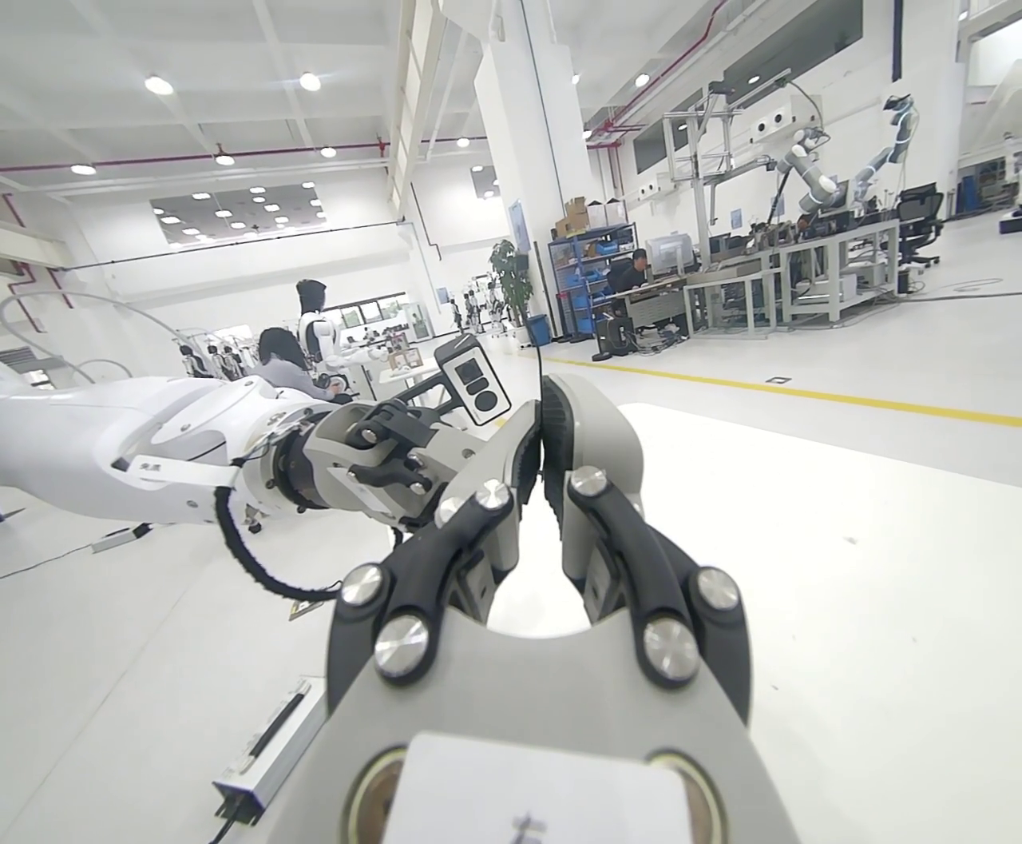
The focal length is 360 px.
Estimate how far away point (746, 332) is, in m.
3.47
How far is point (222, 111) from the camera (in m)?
4.64
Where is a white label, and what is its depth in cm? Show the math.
Position in the image: (459, 790)
Endpoints: (398, 788), (683, 788)
Span in pixels = 683 - 398 = 285 px
Actual span ≈ 3.6 cm
Depth = focal length × actual span / span in pixels = 360 × 3.6 / 285 = 4.5 cm
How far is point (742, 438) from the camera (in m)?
0.57
